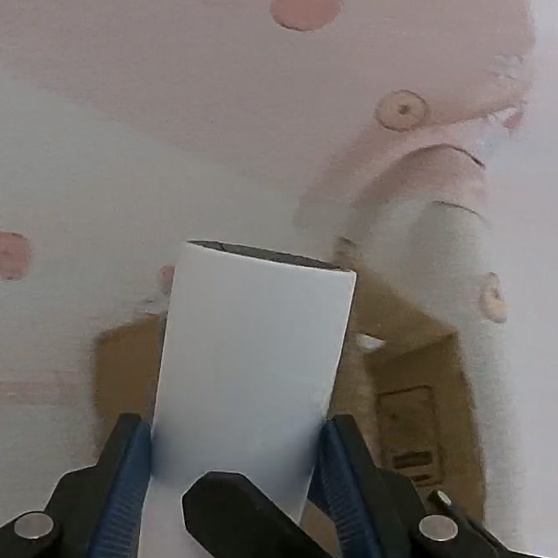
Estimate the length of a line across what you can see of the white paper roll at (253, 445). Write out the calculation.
Physical span ~ 3.8 cm
Endpoints: (152, 428), (314, 456)
Span in the image = sqrt((314 - 152)**2 + (456 - 428)**2) = 164 px
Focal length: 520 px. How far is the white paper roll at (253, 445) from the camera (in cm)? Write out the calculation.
Distance from the camera = focal length * physical span / span in the image = 520 * 3.8 / 164 = 12.0 cm
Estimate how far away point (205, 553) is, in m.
0.113
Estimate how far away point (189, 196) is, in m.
0.479
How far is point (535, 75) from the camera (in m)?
0.589
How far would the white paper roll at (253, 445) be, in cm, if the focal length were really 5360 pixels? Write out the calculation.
Distance from the camera = focal length * physical span / span in the image = 5360 * 3.8 / 164 = 124.2 cm
